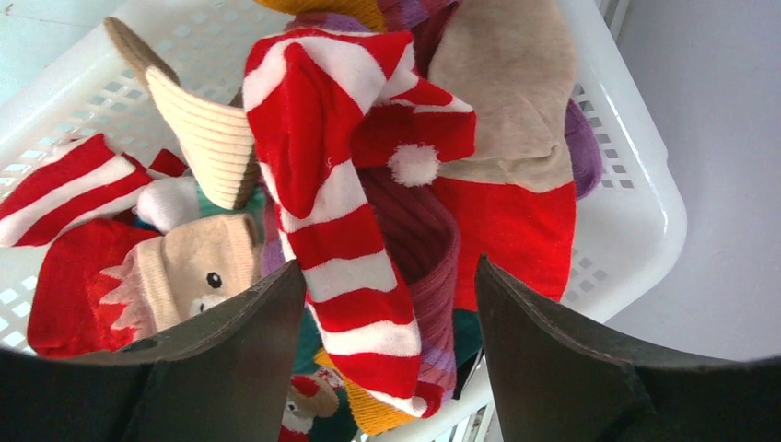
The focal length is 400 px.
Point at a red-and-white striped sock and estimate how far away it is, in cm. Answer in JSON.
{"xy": [345, 112], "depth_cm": 12.1}
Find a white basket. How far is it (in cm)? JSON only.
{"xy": [85, 98], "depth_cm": 17.7}
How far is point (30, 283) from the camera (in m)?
0.224
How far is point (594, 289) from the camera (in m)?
0.226
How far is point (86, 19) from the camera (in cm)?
25.3
